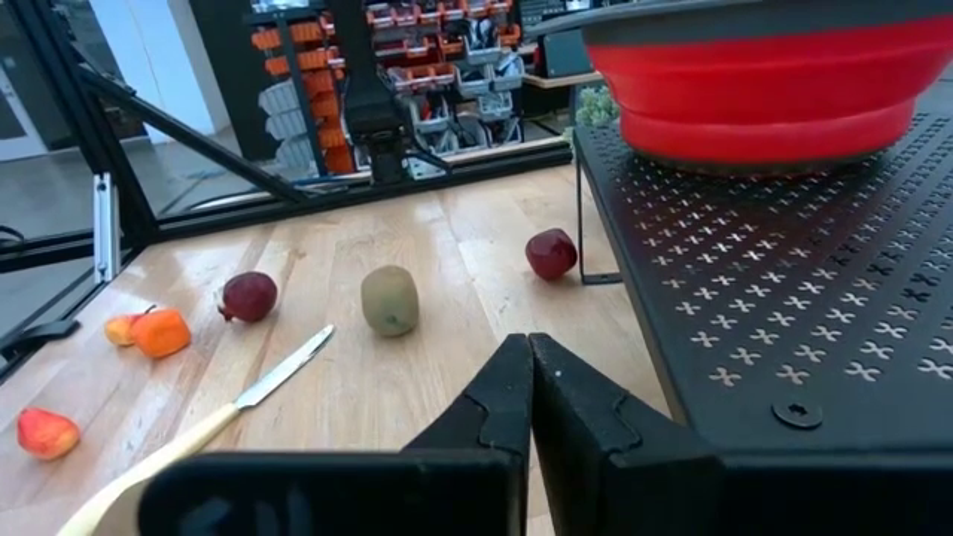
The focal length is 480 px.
| alignment offset from the gripper axis to the longer orange-red fruit seen at 48,432 | left by 29.9 centimeters, down by 15.7 centimeters |
| alignment offset from the gripper axis to the knife | left by 20.0 centimeters, down by 15.8 centimeters |
| sideways move to the dark red fruit seen at 551,250 | right by 5.4 centimeters |
| gripper advance to level with the dark red fruit seen at 551,250 | 30.9 centimeters |
| end effector to the longer orange-red fruit seen at 48,432 axial | 16.3 centimeters |
